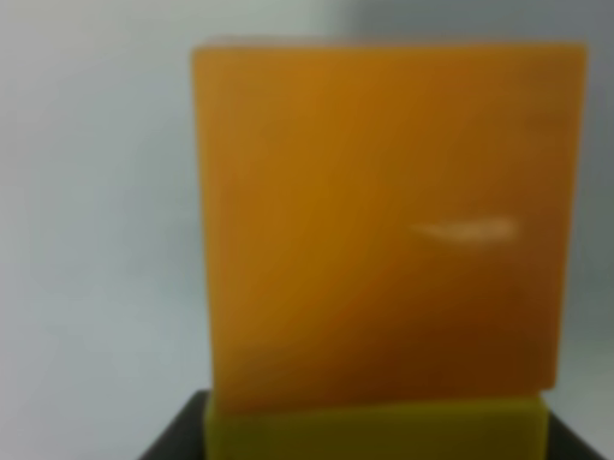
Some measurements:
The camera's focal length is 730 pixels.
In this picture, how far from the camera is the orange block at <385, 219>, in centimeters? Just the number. 9.3
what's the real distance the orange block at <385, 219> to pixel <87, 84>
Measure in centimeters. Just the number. 10.3
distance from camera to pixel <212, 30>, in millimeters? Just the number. 164
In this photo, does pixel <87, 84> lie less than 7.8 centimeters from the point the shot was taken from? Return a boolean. false
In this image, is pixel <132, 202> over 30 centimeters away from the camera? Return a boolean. false
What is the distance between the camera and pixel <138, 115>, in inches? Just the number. 6.7
